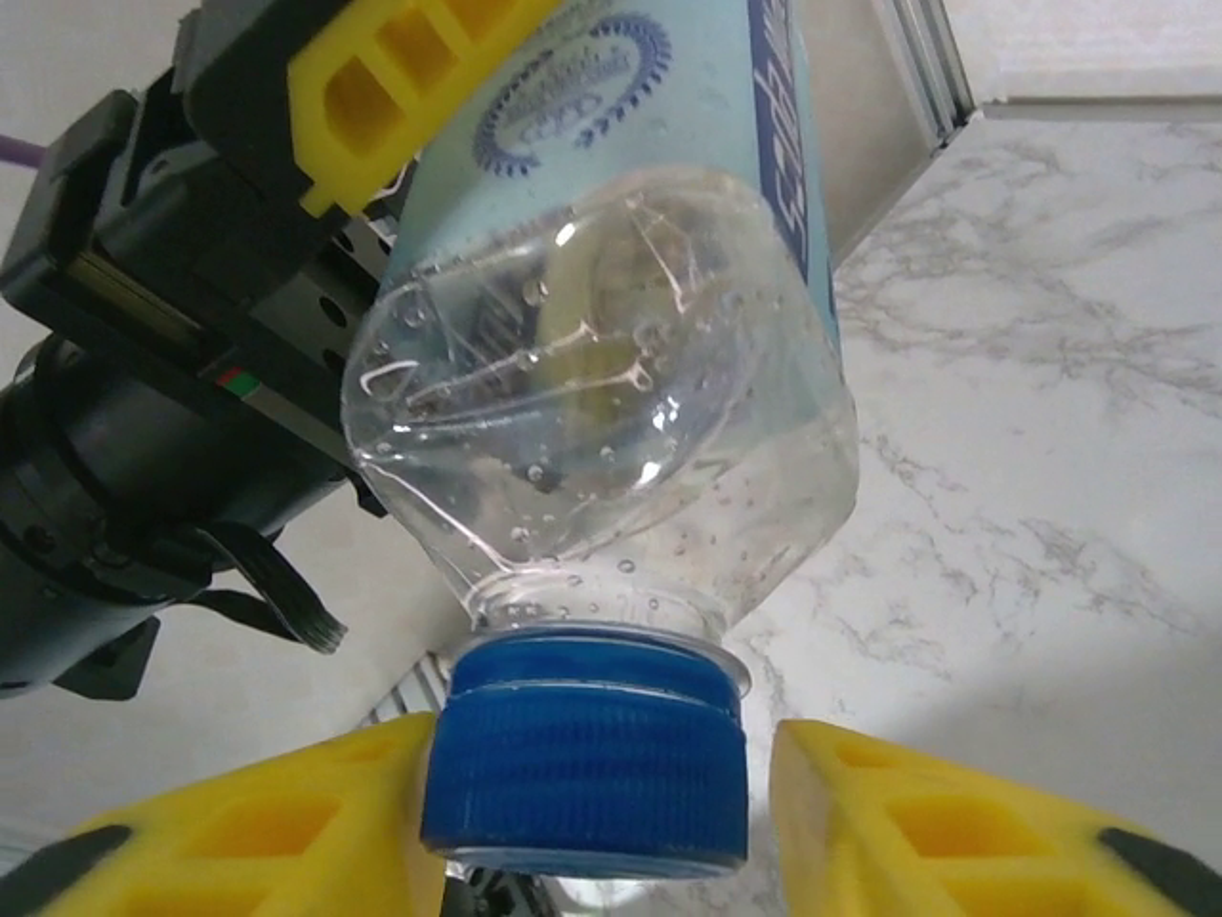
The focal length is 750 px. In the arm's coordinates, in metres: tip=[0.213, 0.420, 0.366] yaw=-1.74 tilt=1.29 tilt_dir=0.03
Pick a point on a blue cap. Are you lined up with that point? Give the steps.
Blue cap: at (581, 736)
Spot straight below the gripper: (615, 754)
Offset right in the image ≈ 0.011 m (as if seen from straight overhead; perspective puts the point's pixel left of the landing spot)
Offset up in the image ≈ -0.009 m (as if seen from straight overhead; perspective puts the point's pixel above the landing spot)
Image right, in the arm's axes = (cos(yaw), sin(yaw)) = (cos(-1.74), sin(-1.74)) = (-0.168, -0.986)
Image up, in the arm's axes = (-sin(yaw), cos(yaw)) = (0.986, -0.168)
Move = offset right · image right + offset up · image up = 0.011 · (-0.168, -0.986) + (-0.009) · (0.986, -0.168) = (-0.011, -0.009) m
Target = tip + move = (0.213, 0.420) + (-0.011, -0.009) = (0.202, 0.411) m
Length of the move = √((-0.011)² + (-0.009)²) = 0.014 m
Lined up (within 0.02 m)? 0.014 < 0.02, so yes
